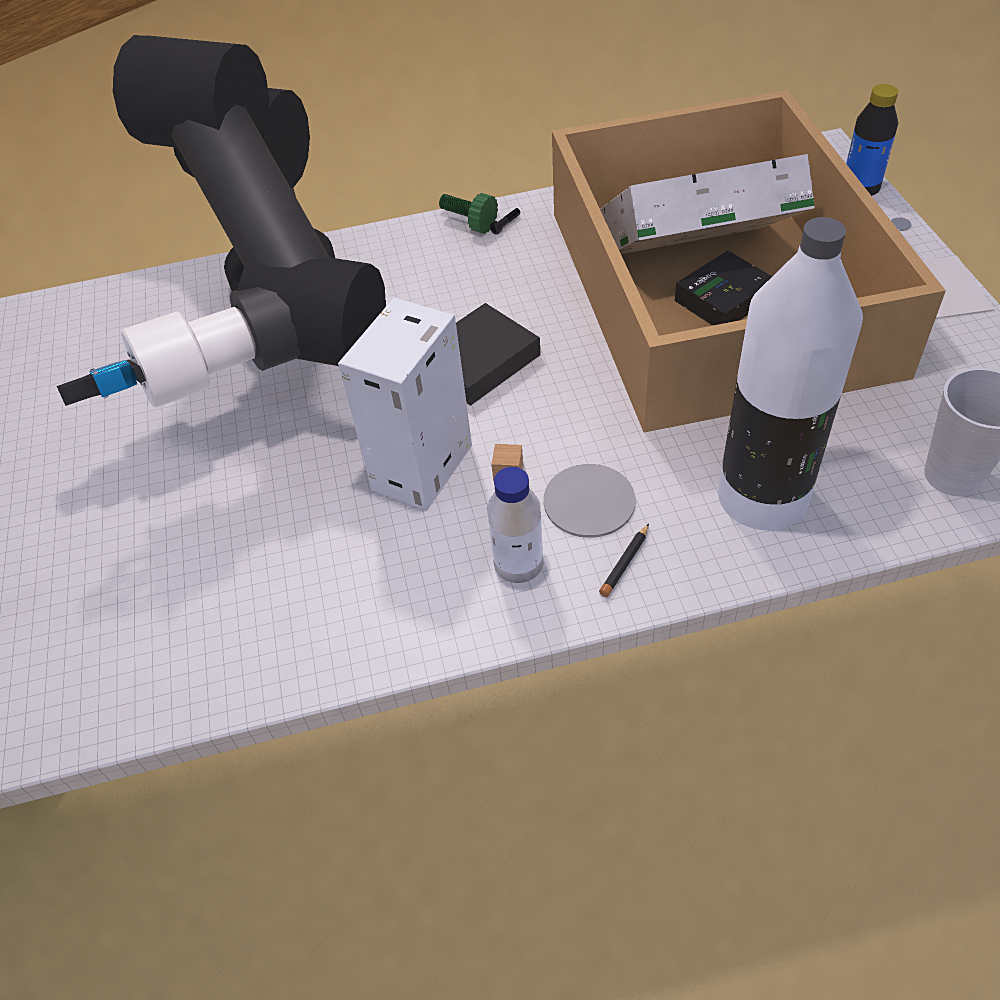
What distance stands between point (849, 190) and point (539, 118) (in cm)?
202.1

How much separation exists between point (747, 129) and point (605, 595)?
2.212ft

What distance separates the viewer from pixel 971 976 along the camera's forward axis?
138.4cm

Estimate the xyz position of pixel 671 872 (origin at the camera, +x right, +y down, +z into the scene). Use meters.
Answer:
(0.267, 0.579, 1.502)

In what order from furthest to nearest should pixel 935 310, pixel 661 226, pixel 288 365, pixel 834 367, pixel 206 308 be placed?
1. pixel 206 308
2. pixel 288 365
3. pixel 661 226
4. pixel 935 310
5. pixel 834 367

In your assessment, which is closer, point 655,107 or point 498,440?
point 498,440

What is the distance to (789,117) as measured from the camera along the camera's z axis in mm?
1176

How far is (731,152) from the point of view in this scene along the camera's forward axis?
1.231 m

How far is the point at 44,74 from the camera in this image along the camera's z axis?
328.4 centimetres

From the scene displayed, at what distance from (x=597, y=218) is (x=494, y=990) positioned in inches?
43.02

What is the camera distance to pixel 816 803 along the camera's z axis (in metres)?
1.554

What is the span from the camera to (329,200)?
8.873ft

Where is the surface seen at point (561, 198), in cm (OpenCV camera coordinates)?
(7.6, -37.3, 119.5)

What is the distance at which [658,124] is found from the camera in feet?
3.870

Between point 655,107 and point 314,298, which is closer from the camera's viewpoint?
point 314,298

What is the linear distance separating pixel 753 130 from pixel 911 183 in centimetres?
161.4

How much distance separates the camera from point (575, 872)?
151.1 centimetres
